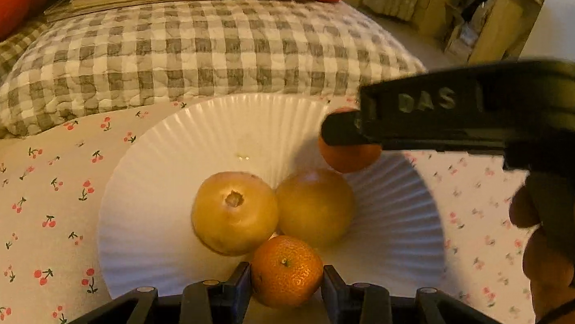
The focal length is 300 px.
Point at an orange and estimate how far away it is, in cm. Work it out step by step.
Position in the image: (287, 268)
Edge pixels: (251, 271), (322, 271)
Size in the image = 322 - 251 = 71 px
True size ~ 3.3 cm
Distance from the camera = focal length * true size / size in the image = 300 * 3.3 / 71 = 13.9 cm
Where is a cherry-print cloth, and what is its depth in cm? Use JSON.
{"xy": [37, 195], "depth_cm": 18.8}
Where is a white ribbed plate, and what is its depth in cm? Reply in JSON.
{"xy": [264, 135], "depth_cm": 22.9}
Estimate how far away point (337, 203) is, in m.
0.176
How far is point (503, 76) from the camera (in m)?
0.066
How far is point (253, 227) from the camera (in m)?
0.163
